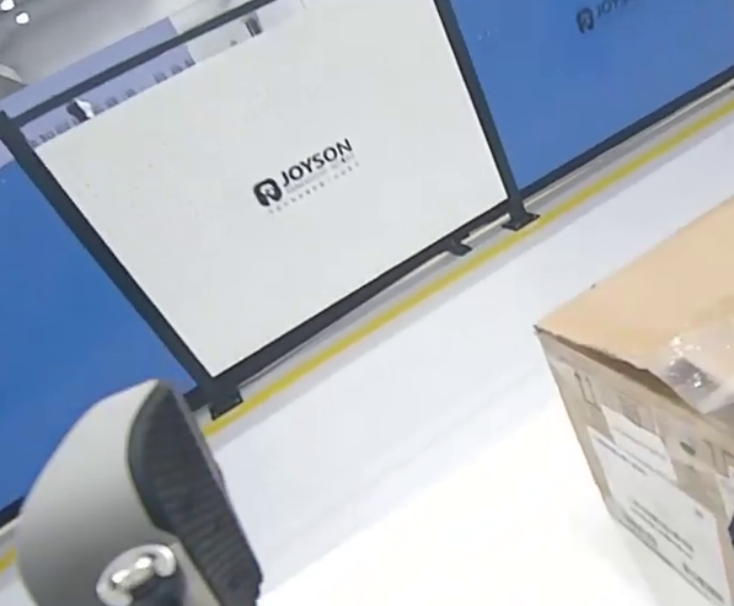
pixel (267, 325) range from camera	99.2 in
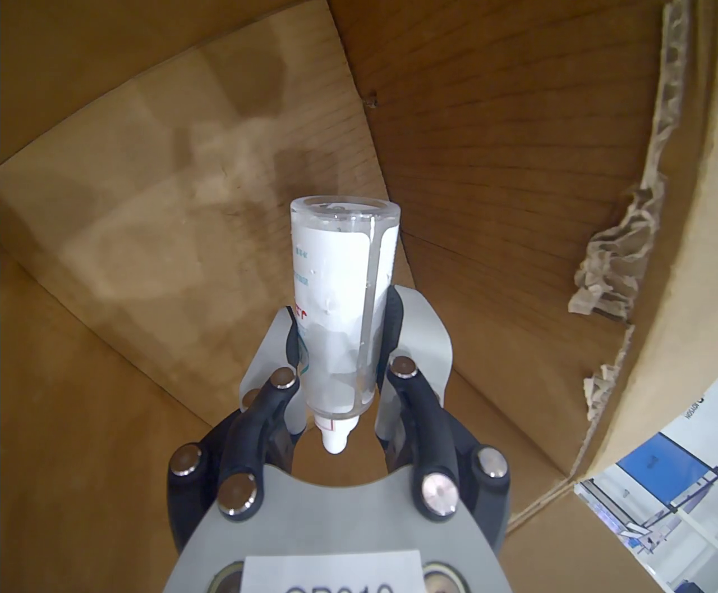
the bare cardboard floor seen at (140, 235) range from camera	6.1 in
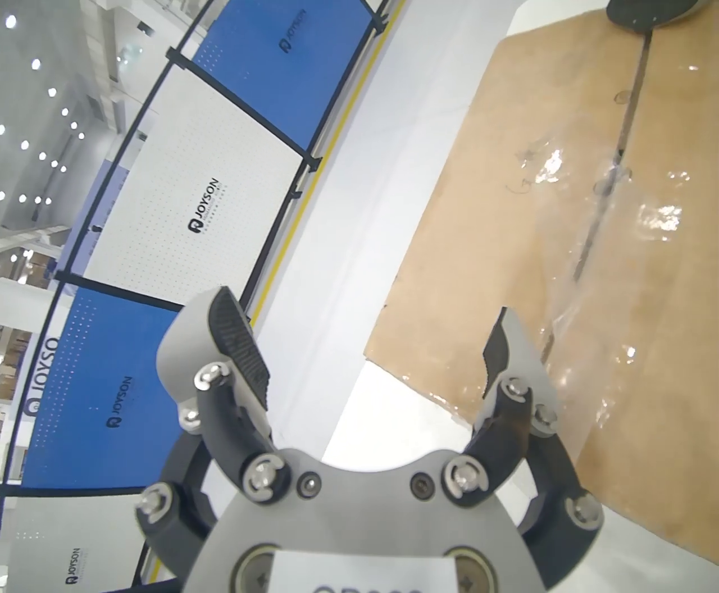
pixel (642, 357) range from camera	4.0 in
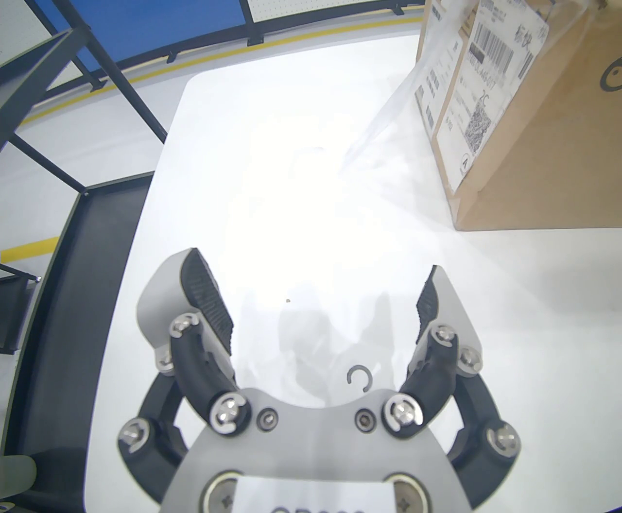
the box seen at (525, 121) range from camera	4.5 in
